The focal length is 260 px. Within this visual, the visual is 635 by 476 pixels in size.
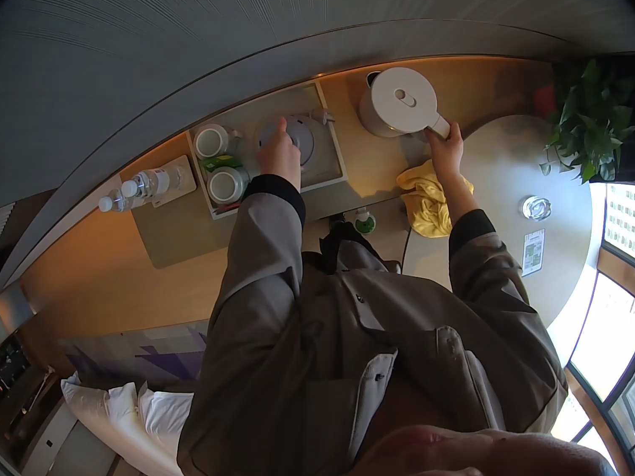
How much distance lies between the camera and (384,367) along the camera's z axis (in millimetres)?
154

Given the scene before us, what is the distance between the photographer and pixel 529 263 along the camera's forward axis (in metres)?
0.611

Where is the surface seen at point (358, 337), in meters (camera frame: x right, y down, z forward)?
(0.036, 0.088, 0.215)

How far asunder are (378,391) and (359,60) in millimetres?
514

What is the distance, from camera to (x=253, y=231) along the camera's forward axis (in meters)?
0.303

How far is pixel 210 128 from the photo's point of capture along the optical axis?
1.644 ft

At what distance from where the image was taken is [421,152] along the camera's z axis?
0.582 m

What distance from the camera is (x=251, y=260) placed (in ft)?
0.931

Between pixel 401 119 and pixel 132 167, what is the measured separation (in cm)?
71.1

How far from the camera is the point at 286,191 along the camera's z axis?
0.378 m

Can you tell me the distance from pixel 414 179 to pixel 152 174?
588mm

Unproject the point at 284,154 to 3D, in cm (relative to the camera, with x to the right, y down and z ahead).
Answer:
(-5.5, -14.1, 41.9)

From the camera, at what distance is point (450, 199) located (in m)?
0.422

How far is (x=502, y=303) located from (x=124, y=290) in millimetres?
2153

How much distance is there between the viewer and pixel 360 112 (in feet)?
1.774

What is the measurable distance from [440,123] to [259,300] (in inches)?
17.04

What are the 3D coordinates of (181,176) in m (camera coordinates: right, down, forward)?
(-0.342, -0.159, 0.576)
